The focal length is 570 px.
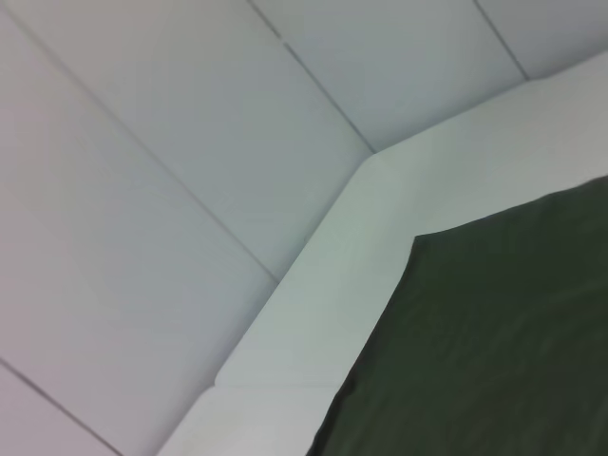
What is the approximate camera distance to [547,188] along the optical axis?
0.66 m

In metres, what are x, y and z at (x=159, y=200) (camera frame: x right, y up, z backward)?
(-0.237, 0.045, -0.909)

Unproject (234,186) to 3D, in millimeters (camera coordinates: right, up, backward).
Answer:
(-131, 74, -1000)

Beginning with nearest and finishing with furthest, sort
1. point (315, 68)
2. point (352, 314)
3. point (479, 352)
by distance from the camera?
point (479, 352) < point (352, 314) < point (315, 68)

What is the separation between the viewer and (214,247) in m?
0.96

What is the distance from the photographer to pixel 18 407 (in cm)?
75.5

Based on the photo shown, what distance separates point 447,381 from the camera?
0.53m

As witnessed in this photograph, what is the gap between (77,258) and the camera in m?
0.82

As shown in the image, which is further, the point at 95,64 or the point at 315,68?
the point at 315,68

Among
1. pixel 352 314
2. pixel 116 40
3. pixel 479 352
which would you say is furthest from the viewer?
pixel 116 40

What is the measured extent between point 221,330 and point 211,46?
1.600 feet

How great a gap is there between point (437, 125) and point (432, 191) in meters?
0.25

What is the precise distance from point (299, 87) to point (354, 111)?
12.4cm

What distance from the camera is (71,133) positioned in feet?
2.75

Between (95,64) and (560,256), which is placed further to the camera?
(95,64)

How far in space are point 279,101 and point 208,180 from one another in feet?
0.75

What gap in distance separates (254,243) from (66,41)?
1.402ft

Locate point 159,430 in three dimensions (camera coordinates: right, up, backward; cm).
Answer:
(-22.5, -30.1, -86.6)

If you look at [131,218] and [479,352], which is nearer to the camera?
[479,352]

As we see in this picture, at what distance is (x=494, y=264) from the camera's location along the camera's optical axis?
622 millimetres

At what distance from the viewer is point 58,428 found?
2.567 ft

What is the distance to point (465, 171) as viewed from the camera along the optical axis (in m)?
0.84

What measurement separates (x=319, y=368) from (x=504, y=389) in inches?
10.87
